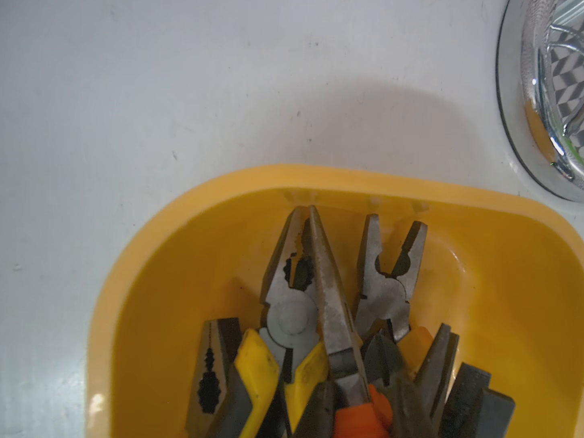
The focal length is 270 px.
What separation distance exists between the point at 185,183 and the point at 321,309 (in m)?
0.086

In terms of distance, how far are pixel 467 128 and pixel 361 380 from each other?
13.9 centimetres

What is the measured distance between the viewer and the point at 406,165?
5.59 inches

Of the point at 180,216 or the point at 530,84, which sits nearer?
the point at 180,216

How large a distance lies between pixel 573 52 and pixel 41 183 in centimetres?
26.2

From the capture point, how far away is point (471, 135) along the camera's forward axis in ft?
0.465

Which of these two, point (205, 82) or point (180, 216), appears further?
point (205, 82)

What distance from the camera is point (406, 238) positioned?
4.97 inches

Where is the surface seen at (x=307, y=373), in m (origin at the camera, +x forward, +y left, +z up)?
(0.101, -0.007, -0.055)

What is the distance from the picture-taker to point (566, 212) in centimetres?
14.3

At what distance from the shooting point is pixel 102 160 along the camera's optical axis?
0.458 feet

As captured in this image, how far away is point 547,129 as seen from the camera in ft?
0.408

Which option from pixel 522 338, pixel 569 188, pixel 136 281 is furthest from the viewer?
pixel 569 188

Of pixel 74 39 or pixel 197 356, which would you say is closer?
pixel 197 356

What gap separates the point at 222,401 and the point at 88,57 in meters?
0.141

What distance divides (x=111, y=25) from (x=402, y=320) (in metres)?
0.176

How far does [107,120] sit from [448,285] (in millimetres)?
184

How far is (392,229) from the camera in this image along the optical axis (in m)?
0.134

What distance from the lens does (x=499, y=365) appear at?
0.120 meters

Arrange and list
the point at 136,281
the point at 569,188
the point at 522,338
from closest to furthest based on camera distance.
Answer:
the point at 136,281 < the point at 522,338 < the point at 569,188

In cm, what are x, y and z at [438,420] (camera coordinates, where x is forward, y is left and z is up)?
(8.5, -5.2, -6.9)

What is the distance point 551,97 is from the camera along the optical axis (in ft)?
0.404

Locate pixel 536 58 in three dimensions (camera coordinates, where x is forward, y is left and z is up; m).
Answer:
(0.123, -0.128, 0.080)
